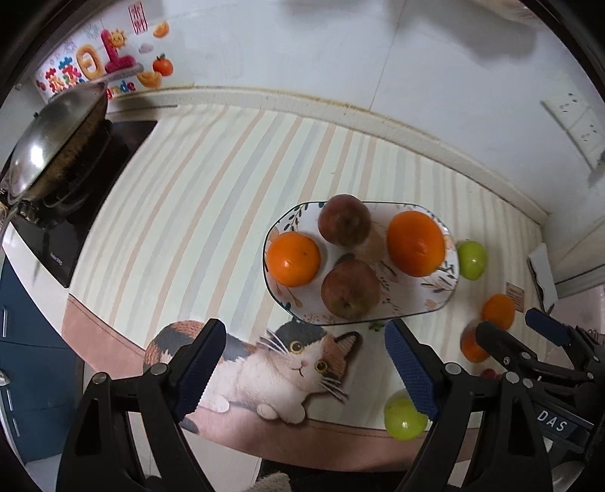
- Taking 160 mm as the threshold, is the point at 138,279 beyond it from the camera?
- Yes.
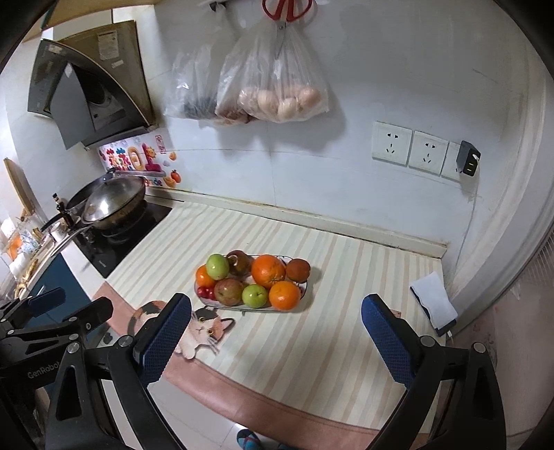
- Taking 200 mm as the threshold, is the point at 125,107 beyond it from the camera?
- Yes.
